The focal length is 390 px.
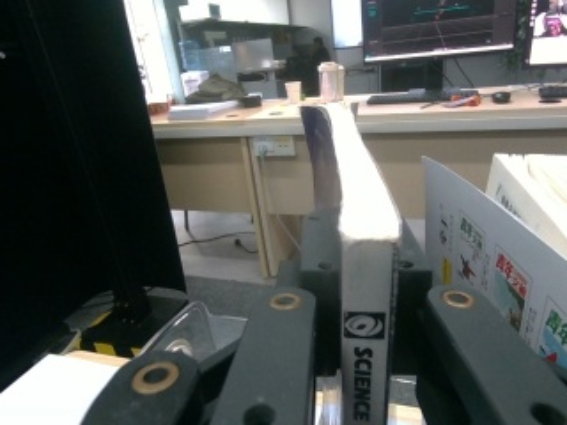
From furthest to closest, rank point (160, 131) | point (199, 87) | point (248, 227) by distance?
point (248, 227)
point (199, 87)
point (160, 131)

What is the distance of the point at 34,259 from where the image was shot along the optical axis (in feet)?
4.405

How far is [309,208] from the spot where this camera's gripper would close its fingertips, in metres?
1.476

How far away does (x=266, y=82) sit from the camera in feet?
14.584

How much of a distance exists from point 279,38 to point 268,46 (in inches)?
6.54

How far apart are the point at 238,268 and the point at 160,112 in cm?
81.7

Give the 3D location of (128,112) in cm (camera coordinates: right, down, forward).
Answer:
(-51.0, -33.1, 131.5)

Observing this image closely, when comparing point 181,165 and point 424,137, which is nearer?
point 424,137

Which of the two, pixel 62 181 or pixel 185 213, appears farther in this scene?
pixel 185 213

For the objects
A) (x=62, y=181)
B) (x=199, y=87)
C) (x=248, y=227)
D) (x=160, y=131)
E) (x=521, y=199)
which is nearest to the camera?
(x=521, y=199)

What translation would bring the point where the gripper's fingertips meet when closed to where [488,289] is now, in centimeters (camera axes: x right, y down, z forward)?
(6.5, 2.3, 3.8)

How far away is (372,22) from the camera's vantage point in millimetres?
1565

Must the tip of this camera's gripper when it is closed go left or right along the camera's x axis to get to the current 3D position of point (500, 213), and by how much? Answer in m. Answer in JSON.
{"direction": "right", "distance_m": 0.060}

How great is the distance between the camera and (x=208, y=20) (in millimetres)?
4345

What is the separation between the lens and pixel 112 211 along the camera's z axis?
4.774ft

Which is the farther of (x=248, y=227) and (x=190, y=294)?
(x=248, y=227)

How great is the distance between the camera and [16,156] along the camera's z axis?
1250 mm

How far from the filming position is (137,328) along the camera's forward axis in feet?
4.983

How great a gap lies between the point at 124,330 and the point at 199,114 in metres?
0.913

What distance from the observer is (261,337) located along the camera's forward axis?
61 mm

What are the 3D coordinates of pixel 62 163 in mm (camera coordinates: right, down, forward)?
(-759, -168, 1388)

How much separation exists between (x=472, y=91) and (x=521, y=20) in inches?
11.94

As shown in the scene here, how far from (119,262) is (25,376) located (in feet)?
3.527

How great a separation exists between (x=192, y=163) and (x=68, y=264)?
1.976 ft

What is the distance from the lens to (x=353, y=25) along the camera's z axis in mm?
3685

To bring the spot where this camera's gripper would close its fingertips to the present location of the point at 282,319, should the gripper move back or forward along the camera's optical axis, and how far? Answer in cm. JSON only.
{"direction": "back", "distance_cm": 4.6}

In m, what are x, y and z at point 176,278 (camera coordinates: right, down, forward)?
(-0.435, 0.272, 1.610)
